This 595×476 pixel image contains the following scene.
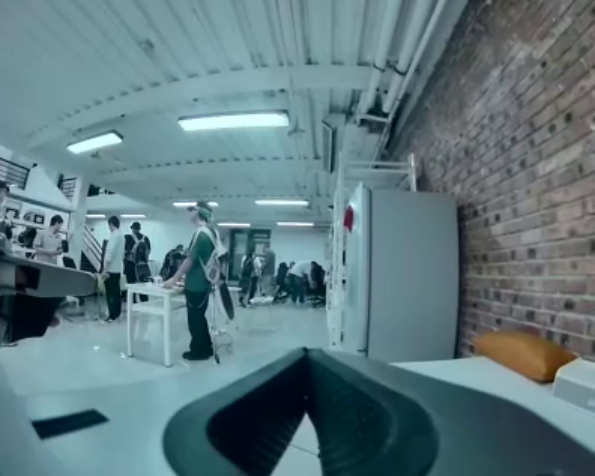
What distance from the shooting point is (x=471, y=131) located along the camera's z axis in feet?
3.169

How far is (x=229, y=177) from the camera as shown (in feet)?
13.381

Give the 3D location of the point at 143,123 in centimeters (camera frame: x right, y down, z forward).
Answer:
(-214.4, -157.2, 263.2)

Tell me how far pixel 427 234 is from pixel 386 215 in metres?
0.239

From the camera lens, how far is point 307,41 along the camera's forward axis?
1586mm

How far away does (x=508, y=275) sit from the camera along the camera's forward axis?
0.718m

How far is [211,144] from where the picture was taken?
3286mm

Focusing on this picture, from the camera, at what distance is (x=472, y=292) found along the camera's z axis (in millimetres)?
963

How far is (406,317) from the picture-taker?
100.3 cm

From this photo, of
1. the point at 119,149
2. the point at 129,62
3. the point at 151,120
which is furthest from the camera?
the point at 119,149

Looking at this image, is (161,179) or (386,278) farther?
(161,179)

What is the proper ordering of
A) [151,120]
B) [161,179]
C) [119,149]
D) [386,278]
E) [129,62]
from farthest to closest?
[161,179]
[119,149]
[151,120]
[129,62]
[386,278]

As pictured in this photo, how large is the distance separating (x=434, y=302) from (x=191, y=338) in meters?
2.306

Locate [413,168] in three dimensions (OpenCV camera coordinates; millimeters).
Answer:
(921, -555, 1624)

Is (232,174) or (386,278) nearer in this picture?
(386,278)

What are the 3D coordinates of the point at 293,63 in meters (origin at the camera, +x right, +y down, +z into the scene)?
(-0.054, -1.630, 1.813)

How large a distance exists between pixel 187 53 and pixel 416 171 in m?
2.370

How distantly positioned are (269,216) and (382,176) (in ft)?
9.869

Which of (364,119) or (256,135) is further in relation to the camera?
(256,135)

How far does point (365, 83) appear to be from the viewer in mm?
1766

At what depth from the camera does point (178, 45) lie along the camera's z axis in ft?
5.181

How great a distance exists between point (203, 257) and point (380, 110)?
2270mm

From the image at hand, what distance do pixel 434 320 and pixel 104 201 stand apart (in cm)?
635.3
